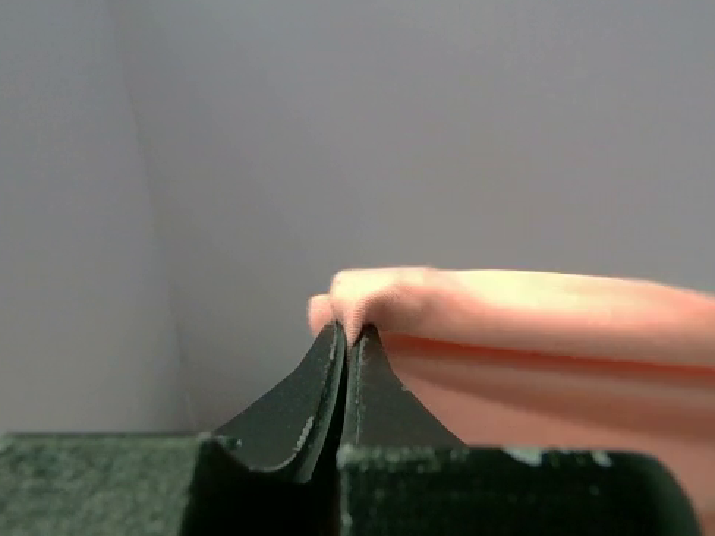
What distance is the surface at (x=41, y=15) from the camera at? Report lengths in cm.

51.1 cm.

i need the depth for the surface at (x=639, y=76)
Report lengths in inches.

23.2 in.

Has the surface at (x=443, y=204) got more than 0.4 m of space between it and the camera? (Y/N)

Y.

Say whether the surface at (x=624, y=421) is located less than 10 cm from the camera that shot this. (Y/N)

N.

